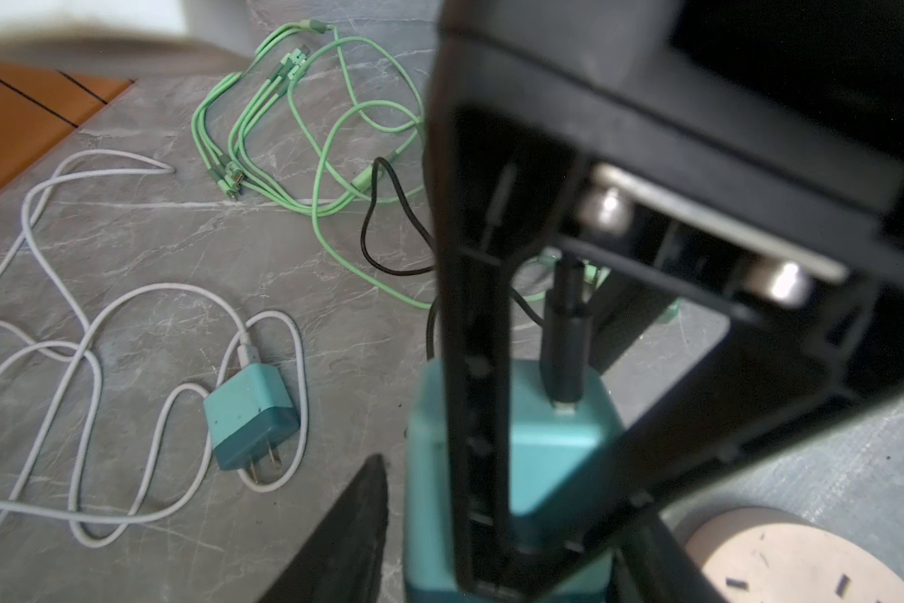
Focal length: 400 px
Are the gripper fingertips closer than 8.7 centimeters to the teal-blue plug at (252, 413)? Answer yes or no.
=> no
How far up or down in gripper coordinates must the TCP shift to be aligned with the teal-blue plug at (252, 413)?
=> 9.8 centimeters down
